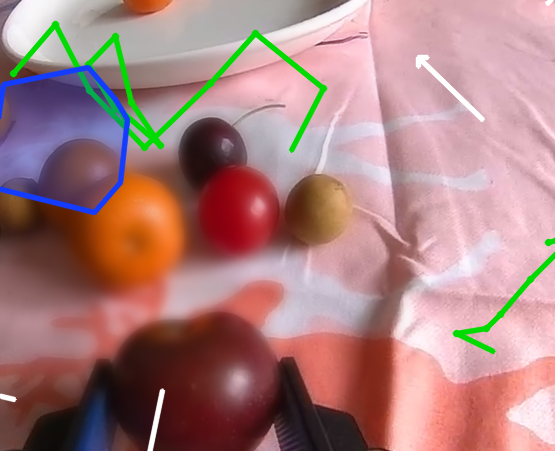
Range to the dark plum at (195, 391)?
I'd estimate 9.2 cm.

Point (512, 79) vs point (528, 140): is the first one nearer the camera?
no

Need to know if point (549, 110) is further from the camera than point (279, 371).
yes

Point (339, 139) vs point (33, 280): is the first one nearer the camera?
no

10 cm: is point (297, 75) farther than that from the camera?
yes

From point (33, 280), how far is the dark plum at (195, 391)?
That's roughly 11.5 cm.

